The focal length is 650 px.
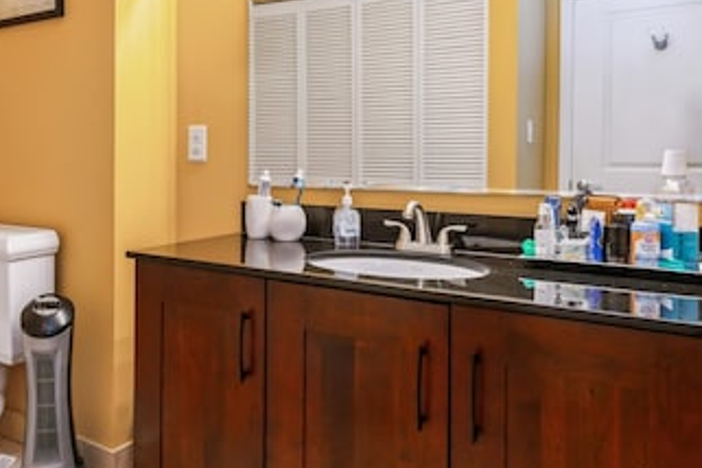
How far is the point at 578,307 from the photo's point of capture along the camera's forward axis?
132 cm

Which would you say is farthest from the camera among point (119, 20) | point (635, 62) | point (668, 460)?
point (119, 20)

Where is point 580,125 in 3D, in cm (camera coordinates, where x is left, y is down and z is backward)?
(-57, -29, -181)

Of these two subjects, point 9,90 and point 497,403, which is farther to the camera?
point 9,90

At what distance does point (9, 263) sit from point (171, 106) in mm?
818

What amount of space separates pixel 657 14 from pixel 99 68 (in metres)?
1.65

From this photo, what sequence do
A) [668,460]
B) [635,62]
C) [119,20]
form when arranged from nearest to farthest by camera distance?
1. [668,460]
2. [635,62]
3. [119,20]

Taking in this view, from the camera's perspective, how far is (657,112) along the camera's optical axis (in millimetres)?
1738

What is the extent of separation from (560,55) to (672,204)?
45 centimetres

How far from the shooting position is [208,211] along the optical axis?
2345 millimetres

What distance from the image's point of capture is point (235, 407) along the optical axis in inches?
64.9

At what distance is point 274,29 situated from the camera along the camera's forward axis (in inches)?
84.9

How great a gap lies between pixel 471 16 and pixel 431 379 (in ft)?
3.42

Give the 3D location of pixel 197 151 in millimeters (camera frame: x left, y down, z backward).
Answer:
(571, -305, -2335)

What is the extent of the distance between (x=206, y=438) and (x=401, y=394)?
563 mm

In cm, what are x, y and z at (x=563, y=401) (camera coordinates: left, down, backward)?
(-36, 29, -133)

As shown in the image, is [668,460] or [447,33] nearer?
[668,460]

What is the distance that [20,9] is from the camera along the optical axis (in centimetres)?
224

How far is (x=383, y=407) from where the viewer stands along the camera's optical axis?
4.84ft

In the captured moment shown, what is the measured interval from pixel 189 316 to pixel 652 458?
1.01 m

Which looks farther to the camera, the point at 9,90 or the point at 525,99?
the point at 9,90

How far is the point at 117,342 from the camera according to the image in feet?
7.26

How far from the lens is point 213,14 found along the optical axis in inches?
88.5
